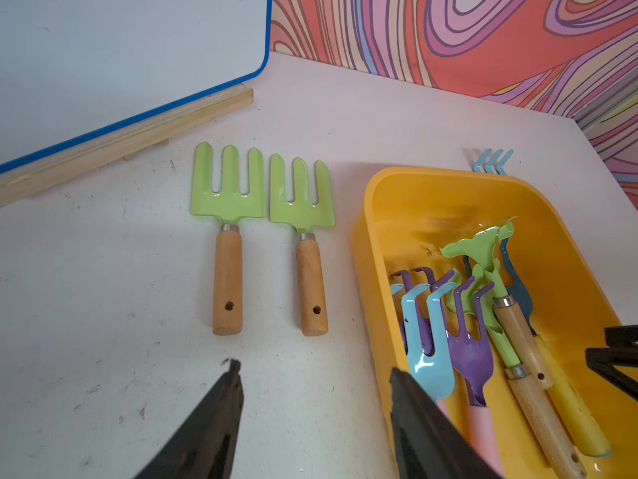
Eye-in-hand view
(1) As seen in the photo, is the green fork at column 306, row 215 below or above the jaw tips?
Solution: Above.
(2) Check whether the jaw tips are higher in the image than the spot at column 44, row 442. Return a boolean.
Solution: True.
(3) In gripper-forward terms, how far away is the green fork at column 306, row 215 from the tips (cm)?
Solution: Approximately 19.6 centimeters.
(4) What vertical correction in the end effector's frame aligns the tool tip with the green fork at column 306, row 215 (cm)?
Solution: Down 2.1 centimeters.
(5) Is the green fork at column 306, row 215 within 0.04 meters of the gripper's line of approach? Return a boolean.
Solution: true
